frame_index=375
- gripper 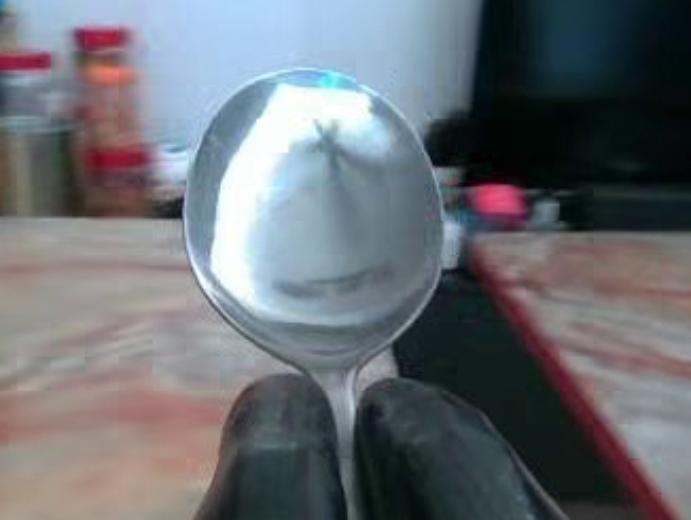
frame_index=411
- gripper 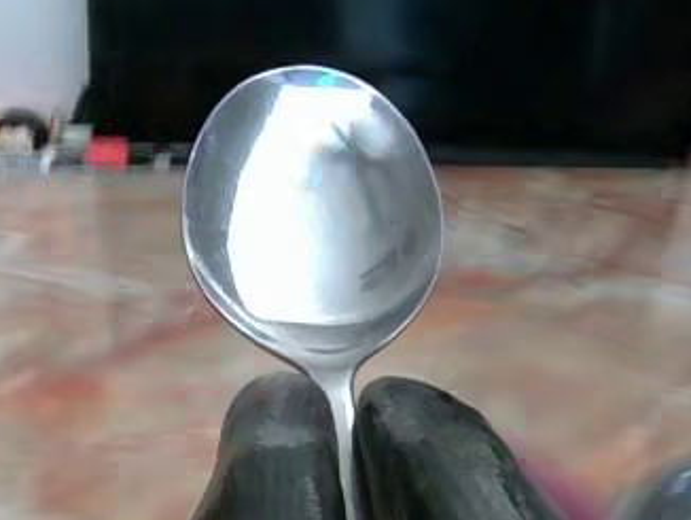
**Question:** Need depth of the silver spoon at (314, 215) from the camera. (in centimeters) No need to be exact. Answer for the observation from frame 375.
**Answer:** It's roughly 13 cm from the lens.

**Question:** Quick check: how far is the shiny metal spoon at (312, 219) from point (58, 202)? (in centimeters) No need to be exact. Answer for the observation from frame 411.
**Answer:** About 69 cm, straight-line.

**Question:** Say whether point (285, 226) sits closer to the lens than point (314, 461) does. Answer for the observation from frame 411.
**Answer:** no

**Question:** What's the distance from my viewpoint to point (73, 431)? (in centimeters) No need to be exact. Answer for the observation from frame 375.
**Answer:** I'd estimate 42 cm.

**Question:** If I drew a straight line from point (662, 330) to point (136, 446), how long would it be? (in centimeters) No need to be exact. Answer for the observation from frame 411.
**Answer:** Close to 33 cm.

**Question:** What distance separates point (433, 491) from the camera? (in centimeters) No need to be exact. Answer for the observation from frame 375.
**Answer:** It's about 7 cm away.

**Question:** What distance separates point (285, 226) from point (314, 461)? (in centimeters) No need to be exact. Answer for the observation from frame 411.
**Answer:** roughly 6 cm

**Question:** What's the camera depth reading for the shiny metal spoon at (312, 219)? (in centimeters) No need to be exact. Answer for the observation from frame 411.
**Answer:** About 13 cm.

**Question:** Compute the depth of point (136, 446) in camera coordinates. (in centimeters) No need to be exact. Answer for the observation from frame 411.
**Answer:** Depth: 37 cm.

